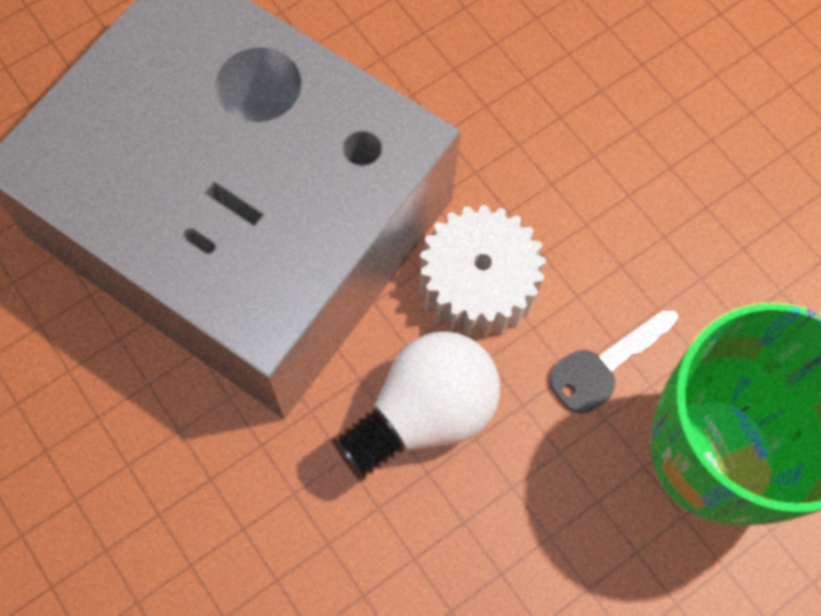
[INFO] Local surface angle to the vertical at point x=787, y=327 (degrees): 1°
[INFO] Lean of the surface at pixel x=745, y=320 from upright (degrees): 1°
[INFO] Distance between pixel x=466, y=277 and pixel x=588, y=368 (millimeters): 51 mm
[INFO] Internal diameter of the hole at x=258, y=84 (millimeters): 27 mm
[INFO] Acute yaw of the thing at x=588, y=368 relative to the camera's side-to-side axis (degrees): 36°
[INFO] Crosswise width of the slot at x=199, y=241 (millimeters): 4 mm
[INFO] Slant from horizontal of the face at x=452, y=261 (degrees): 0°
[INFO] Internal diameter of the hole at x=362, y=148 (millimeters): 12 mm
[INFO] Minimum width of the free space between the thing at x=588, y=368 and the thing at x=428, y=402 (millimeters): 22 mm
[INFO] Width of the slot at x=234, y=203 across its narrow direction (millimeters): 5 mm
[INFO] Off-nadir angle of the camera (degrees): 20°
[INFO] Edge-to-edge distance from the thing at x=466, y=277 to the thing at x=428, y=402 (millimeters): 7 mm
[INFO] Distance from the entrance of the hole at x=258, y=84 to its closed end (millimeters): 34 mm
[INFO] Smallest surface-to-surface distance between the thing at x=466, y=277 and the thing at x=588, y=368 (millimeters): 18 mm
